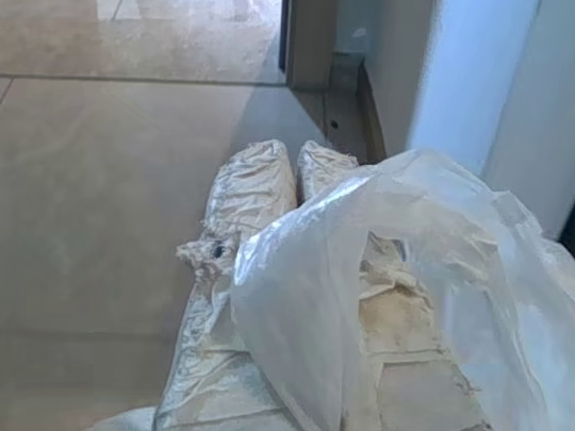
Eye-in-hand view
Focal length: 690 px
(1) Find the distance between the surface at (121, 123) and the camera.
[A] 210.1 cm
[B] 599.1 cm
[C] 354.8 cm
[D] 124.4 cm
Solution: [D] 124.4 cm
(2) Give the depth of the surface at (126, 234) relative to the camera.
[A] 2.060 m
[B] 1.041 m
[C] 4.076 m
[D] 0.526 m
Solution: [B] 1.041 m
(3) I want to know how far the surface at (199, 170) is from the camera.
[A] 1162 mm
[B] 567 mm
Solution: [A] 1162 mm
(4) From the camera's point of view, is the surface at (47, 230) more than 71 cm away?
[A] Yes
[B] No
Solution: [A] Yes
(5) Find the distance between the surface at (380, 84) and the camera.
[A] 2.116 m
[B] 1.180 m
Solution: [B] 1.180 m
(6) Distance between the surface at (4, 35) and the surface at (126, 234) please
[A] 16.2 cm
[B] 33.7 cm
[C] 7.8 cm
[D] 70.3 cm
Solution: [D] 70.3 cm
